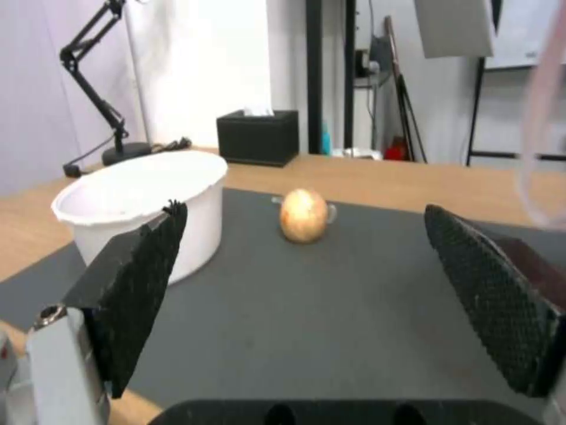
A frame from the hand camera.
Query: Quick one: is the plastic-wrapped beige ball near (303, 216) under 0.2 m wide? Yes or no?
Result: yes
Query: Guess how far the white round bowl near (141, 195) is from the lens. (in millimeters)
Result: 502
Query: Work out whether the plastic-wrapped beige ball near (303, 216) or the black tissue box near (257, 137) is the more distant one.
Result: black tissue box
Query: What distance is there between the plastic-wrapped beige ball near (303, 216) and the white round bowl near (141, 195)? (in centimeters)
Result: 28.9
